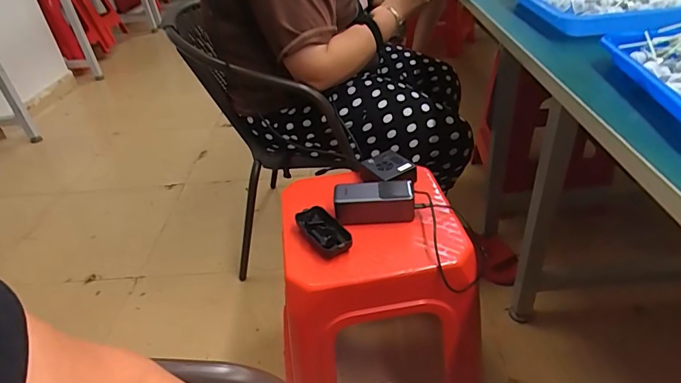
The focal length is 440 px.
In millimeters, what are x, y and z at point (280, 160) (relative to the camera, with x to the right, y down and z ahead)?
(-155, -79, 1136)

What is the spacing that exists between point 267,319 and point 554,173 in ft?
2.601

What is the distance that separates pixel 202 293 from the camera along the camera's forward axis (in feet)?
4.430

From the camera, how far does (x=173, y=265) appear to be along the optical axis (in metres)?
1.464

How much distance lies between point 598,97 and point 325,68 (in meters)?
0.582

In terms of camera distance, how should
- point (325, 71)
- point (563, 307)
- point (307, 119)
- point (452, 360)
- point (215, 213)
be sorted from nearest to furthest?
point (452, 360) < point (325, 71) < point (307, 119) < point (563, 307) < point (215, 213)

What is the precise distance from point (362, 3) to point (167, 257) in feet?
3.377

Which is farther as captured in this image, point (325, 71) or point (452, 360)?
point (325, 71)

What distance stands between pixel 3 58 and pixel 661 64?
247.7cm

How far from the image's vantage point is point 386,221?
733mm

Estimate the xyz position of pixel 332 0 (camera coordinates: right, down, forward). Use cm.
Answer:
(-1.7, -40.5, 93.4)

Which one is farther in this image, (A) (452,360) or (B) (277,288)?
(B) (277,288)

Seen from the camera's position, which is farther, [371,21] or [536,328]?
[536,328]

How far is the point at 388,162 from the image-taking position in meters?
0.808

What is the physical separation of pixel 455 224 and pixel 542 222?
32.3cm

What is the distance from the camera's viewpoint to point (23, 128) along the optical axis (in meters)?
2.212

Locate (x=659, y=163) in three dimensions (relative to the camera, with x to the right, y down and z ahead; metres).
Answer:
(0.258, -0.023, 0.358)

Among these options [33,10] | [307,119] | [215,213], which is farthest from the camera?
[33,10]

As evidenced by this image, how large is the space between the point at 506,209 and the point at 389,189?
0.790 meters

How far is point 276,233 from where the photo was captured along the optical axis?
168.7cm

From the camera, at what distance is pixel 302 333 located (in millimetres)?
685

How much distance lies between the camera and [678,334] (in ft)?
3.408

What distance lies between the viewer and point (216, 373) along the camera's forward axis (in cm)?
38.4
